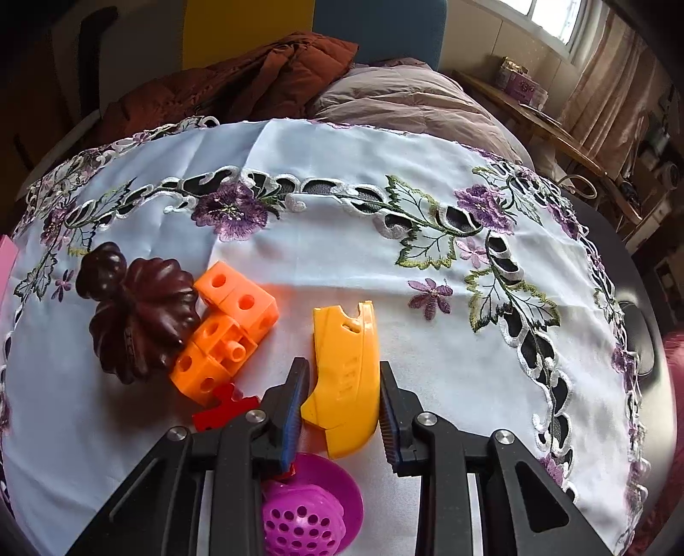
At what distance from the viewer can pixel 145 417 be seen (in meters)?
0.10

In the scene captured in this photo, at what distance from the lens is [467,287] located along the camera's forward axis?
157mm

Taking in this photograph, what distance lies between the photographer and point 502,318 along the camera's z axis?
150 mm

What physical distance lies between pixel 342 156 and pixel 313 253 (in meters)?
0.12

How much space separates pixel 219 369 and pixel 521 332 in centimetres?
18.0

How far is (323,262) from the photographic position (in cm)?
15.2

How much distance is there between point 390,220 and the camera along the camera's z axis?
6.93 inches

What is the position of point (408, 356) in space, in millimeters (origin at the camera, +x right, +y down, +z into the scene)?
(36, 30, 132)

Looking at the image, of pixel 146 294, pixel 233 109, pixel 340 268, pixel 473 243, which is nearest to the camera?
pixel 146 294

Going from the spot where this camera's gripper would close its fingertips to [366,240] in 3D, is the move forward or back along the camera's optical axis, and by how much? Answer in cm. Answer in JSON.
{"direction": "forward", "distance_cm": 3.6}

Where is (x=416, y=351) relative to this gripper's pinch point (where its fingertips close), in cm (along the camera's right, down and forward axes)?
(4.0, -0.9, 0.5)

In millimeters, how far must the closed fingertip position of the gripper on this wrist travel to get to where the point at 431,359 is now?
49

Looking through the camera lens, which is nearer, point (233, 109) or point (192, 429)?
point (192, 429)

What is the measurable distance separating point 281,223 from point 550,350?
0.687ft

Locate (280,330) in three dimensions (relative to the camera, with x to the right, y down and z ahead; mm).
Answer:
(-30, 16, 130)

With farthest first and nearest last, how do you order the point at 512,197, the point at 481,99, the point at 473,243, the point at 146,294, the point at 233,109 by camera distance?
the point at 481,99
the point at 233,109
the point at 512,197
the point at 473,243
the point at 146,294

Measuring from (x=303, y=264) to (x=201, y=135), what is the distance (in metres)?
0.21

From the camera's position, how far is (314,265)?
0.15m

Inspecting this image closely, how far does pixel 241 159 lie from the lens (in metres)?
0.19

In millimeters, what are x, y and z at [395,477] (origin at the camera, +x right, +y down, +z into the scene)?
(26, 84, 101)

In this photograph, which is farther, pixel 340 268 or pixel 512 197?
pixel 512 197

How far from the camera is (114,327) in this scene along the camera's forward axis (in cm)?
8.2

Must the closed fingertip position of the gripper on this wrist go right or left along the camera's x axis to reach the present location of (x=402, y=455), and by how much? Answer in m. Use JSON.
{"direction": "right", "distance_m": 0.018}

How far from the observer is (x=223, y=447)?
0.205ft

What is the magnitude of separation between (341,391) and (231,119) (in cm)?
48.3

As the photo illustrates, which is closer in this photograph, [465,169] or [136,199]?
[136,199]

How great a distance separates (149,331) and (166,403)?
0.04 metres
